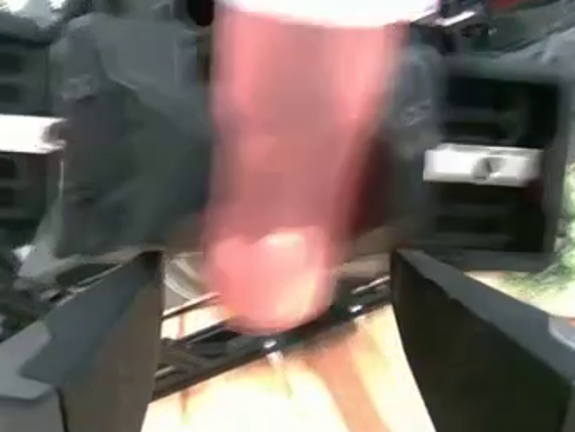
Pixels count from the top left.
sideways + vertical offset from gripper axis to the bottle near <310, 129> 2 mm right, 32 mm up.
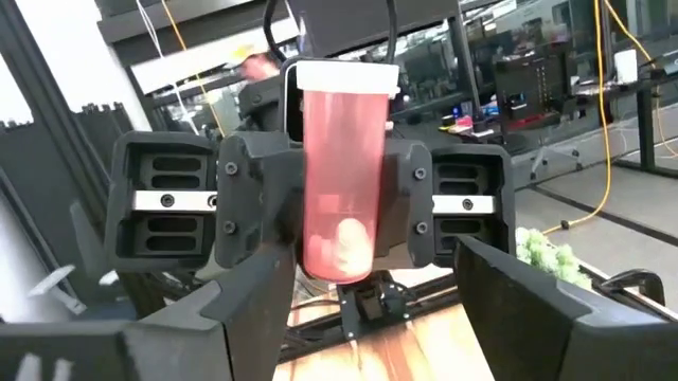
sideways + vertical offset from gripper axis to the orange white-capped medicine bottle near <339, 170> 12 mm left, 26 mm up.
